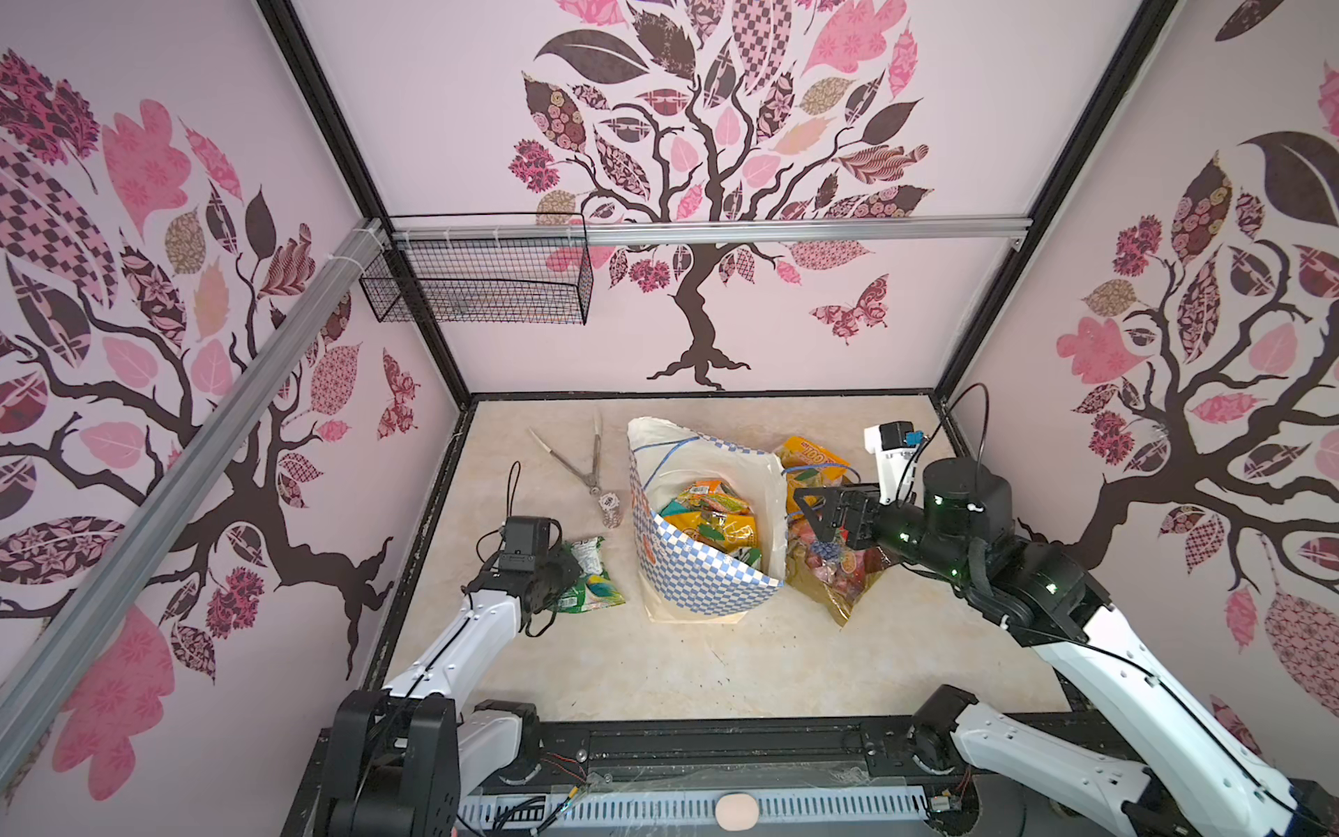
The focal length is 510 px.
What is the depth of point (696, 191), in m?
0.906
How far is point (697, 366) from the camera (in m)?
1.226
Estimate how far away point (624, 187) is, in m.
0.899
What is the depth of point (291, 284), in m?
0.732
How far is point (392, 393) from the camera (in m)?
0.993
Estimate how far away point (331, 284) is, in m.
0.767
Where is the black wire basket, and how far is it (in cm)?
(465, 282), 124.1 cm
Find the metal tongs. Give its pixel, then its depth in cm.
(593, 486), 106.1 cm
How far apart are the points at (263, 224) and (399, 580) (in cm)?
64.8
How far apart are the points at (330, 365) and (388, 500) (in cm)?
28.1
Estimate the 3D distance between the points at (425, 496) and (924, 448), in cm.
102.1
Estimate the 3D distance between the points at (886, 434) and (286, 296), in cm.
83.4
